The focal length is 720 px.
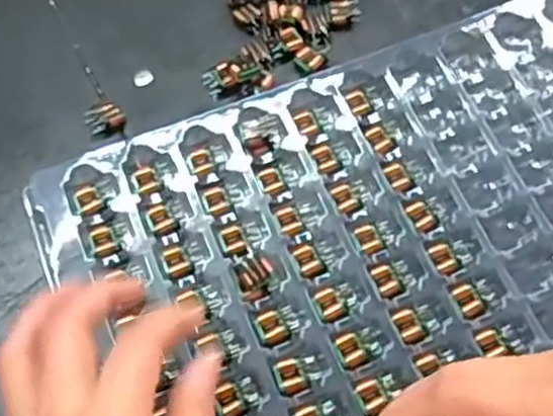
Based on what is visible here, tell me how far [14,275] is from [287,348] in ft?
0.473

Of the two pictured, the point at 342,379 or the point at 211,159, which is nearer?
the point at 342,379

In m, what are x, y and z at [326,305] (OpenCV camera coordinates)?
(0.024, 0.047, 0.350)

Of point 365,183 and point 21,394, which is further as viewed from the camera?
point 365,183

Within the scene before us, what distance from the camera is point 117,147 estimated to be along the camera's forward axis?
0.372 metres

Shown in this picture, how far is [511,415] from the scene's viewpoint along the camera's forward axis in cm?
24.4

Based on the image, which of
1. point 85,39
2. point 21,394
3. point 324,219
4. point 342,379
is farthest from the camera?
point 85,39

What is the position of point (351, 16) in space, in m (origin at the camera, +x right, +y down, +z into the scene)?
(0.044, -0.112, 0.423)

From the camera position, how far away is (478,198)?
0.375 metres

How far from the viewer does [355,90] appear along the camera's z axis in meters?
0.395

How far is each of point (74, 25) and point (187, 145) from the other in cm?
11.8

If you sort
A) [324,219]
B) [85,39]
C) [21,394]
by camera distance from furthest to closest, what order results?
1. [85,39]
2. [324,219]
3. [21,394]

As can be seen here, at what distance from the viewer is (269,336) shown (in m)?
0.343

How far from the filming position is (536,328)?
1.107 feet

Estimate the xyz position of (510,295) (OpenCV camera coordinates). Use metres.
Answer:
(0.110, 0.041, 0.346)

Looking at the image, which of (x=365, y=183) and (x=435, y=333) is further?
(x=365, y=183)

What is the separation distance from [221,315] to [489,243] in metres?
0.135

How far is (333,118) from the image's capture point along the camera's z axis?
1.267 ft

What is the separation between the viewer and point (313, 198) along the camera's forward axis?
36.8 cm

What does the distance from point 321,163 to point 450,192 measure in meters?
0.067

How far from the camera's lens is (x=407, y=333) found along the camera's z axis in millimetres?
344

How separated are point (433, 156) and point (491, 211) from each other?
4.1 centimetres
